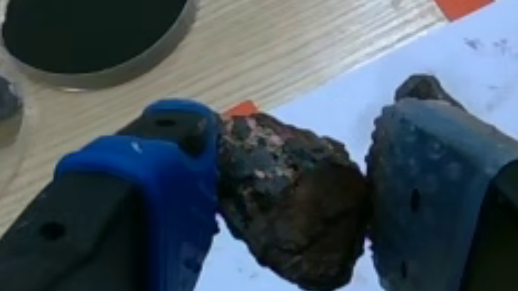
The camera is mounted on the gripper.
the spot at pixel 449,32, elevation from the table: 0.000 m
